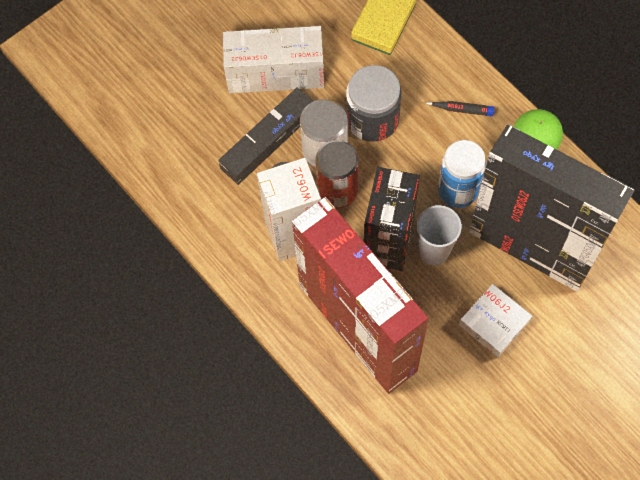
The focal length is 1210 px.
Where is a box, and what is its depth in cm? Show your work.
Location: (495, 320)
Endpoints: (475, 303), (515, 337)
Size in the image = √((515 − 475)² + (337 − 303)²) = 52 px
Physical size ≈ 8.0 cm
Distance = focal length × physical size / size in the image = 1210 × 8.0 / 52 = 186.2 cm
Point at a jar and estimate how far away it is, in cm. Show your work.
Location: (373, 103)
Endpoints: (374, 65), (374, 141)
Size in the image = 141 − 65 = 76 px
Physical size ≈ 12.9 cm
Distance = focal length × physical size / size in the image = 1210 × 12.9 / 76 = 205.4 cm
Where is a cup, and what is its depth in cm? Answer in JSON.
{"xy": [437, 232], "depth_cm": 189.3}
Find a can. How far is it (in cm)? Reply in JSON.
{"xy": [337, 173], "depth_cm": 183.0}
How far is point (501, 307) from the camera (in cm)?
184.5
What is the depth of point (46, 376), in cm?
279.4
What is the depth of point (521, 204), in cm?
172.5
